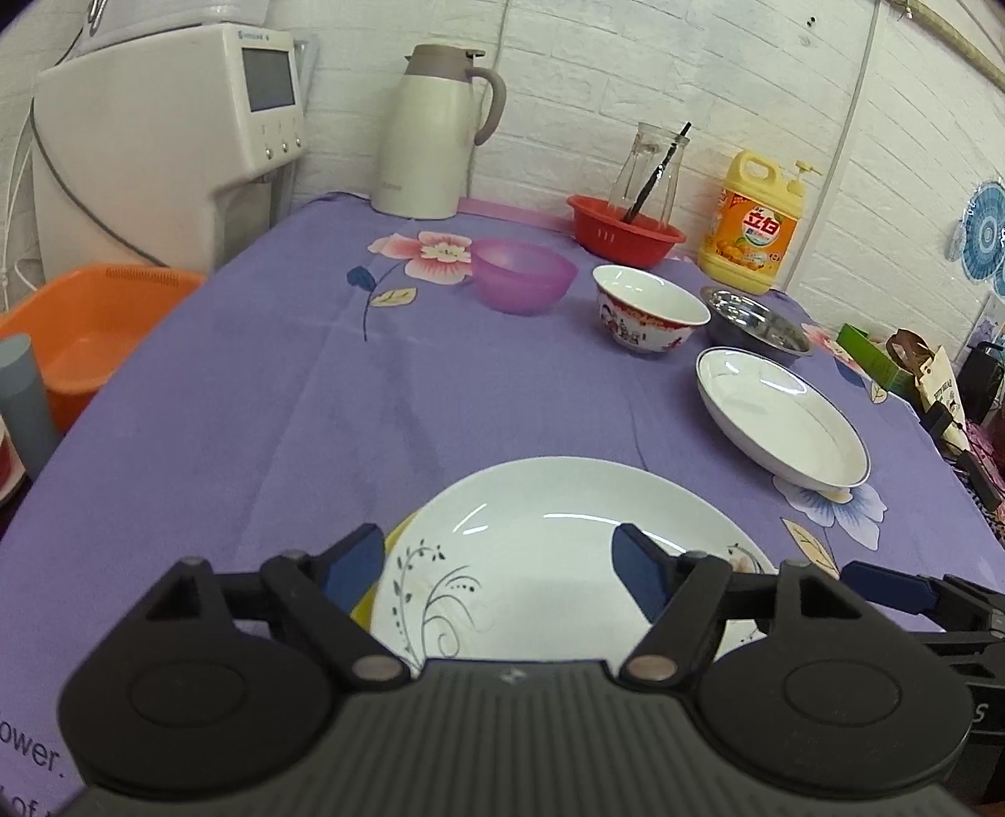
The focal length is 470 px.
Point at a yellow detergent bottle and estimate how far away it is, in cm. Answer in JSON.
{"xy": [757, 233], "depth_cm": 66.4}
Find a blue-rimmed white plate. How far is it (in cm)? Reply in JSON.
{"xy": [786, 422], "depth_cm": 37.1}
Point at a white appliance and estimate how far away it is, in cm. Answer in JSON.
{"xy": [170, 126], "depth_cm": 37.8}
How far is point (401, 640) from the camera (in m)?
0.145
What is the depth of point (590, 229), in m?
0.617
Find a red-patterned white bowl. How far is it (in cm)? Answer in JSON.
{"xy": [647, 315], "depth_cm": 35.9}
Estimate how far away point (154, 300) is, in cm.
49.7
